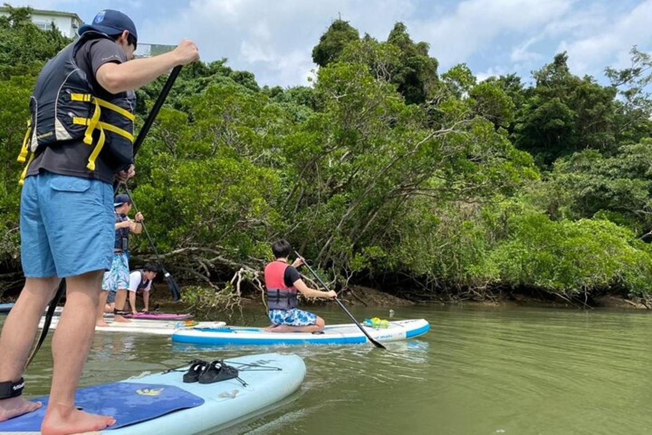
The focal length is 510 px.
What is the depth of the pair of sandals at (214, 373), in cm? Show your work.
Edges: (183, 374), (238, 374)
Actual size ≈ 30.2 cm
Size in pixels = 238 − 183 = 55 px
Depth = focal length × actual size ÷ size in pixels = 510 × 30.2 ÷ 55 = 280.0 cm
